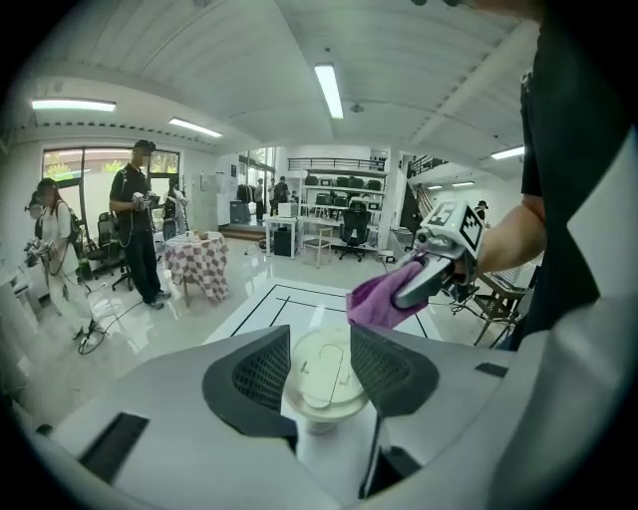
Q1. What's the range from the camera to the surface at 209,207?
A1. Roughly 389.0cm.

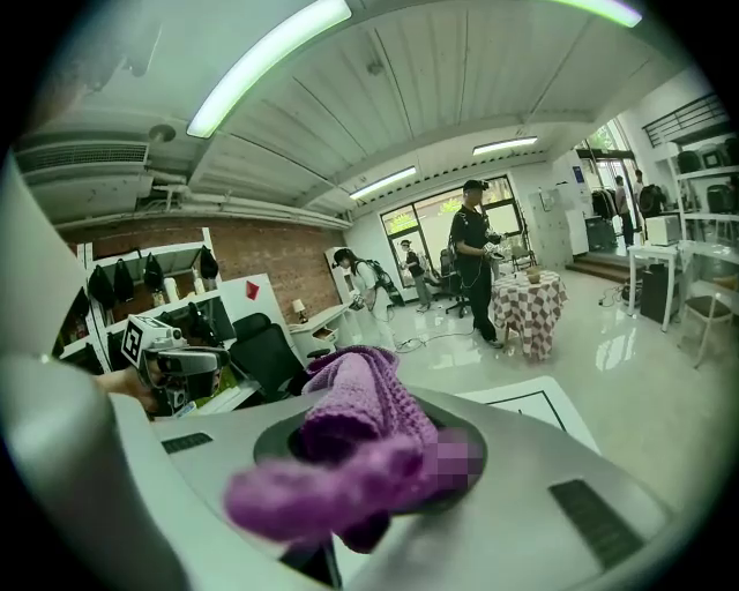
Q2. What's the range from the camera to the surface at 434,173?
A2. Roughly 354.5cm.

